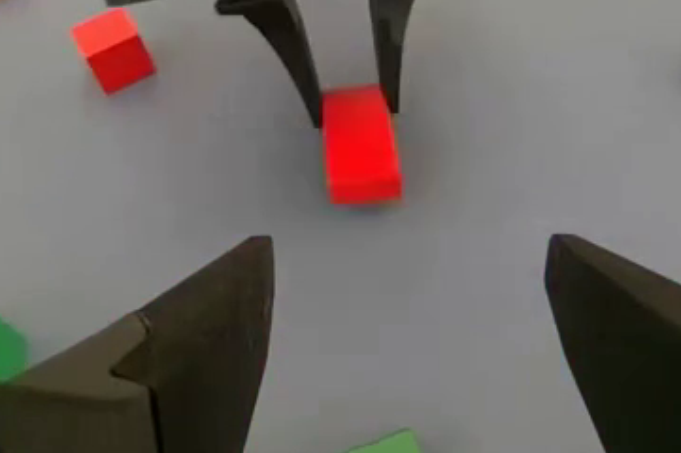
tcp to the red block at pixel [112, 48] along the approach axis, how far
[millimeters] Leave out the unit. 214
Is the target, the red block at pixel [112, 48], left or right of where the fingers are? left
